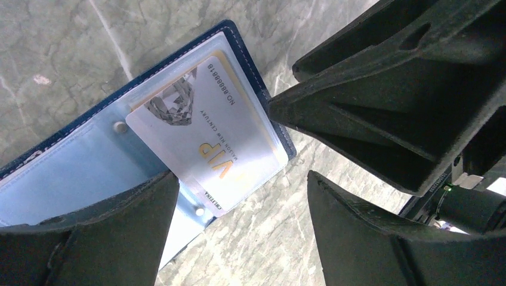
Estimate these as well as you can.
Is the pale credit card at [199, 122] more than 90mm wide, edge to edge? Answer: No
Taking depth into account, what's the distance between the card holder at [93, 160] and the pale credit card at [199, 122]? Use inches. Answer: 2.2in
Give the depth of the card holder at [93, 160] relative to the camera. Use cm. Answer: 13.1cm
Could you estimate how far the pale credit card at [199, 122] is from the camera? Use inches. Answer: 5.4in
